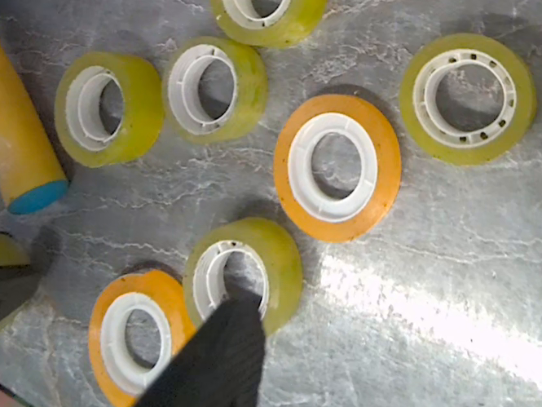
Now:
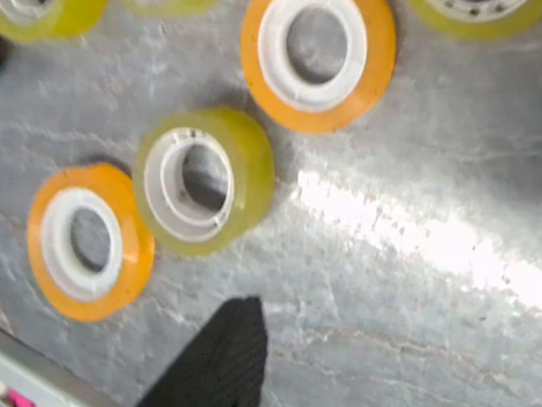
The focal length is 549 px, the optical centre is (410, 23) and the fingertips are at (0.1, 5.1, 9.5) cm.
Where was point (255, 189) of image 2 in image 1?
[286, 291]
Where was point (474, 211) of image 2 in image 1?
[470, 307]
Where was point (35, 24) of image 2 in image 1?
[102, 149]
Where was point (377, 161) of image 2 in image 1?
[388, 265]
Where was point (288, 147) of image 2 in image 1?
[313, 253]
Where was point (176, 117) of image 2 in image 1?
[220, 230]
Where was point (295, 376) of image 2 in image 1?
out of view
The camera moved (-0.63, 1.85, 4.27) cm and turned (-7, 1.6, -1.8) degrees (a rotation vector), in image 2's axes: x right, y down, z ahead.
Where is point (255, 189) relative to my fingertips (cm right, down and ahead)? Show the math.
Match in image 1: (286, 291)
Lens distortion: small, but non-square pixels can throw off triangulation
Depth by eye ≈ 18.3 cm
Right of the camera ≈ -5.2 cm
Down from the camera ≈ 5.2 cm
From the fingertips = (right, down, depth) - fingertips = (-5.2, 5.2, 18.3) - (0.1, 5.1, 9.5) = (-5.3, 0.1, 8.8) cm
Is that point where the fingertips would close? no
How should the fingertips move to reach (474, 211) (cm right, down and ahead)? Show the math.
Match in image 1: (470, 307)
Lens distortion: small
With the camera's turn undone = (470, 307) rotated by (7, -1.6, 1.8) degrees = (444, 227)
Parallax in x = 444 - 474 = -30 px
Pixels from centre = 444 - 410 = 34 px
Depth = (focal length * move right - pixels from centre * move ahead) / parallax = (549 * (-0.63) - 34 * 4.27) / (-30) = (-345.87 - 145.18) / (-30) = -491.05 / (-30) = 16.4 cm
Right of the camera ≈ 1.9 cm
Down from the camera ≈ 5.2 cm
From the fingertips = (right, down, depth) - fingertips = (1.9, 5.2, 16.4) - (0.1, 5.1, 9.5) = (1.8, 0.1, 6.9) cm
Is that point where the fingertips would close? no
